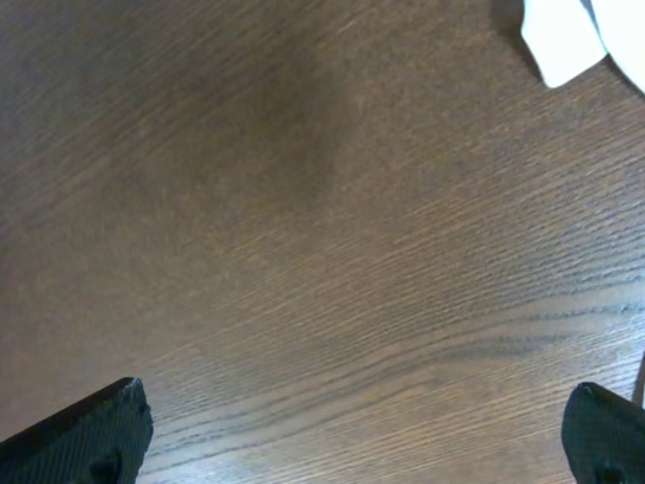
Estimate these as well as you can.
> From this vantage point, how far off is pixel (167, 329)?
264 millimeters
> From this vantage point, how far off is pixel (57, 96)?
256 millimeters
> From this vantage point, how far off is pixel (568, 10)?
161 millimeters
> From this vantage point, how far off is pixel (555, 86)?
179 millimeters
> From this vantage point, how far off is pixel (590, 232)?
186 millimeters
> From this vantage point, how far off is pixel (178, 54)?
229 millimeters
